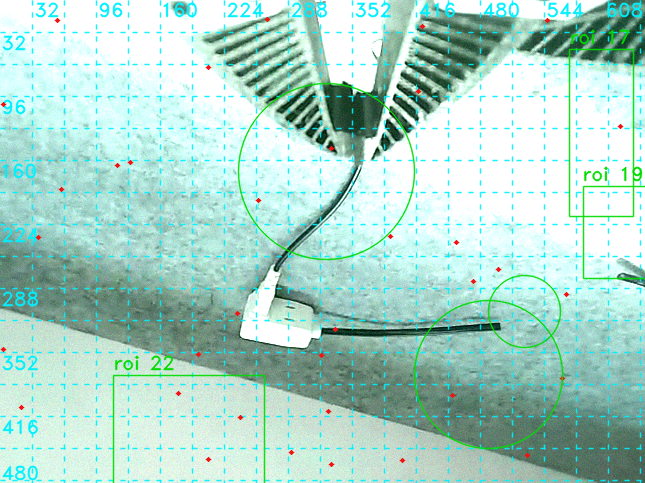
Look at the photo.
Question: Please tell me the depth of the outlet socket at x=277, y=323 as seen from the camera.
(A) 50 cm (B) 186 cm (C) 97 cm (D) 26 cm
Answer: D

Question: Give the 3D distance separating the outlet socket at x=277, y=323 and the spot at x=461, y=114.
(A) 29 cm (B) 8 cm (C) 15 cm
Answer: C

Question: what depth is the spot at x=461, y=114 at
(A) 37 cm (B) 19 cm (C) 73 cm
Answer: B

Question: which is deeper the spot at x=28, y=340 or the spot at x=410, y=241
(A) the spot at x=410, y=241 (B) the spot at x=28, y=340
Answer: B

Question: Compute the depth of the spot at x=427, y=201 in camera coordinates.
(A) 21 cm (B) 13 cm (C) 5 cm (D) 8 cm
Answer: A

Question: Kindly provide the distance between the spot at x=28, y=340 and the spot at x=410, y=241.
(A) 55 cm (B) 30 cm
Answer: B

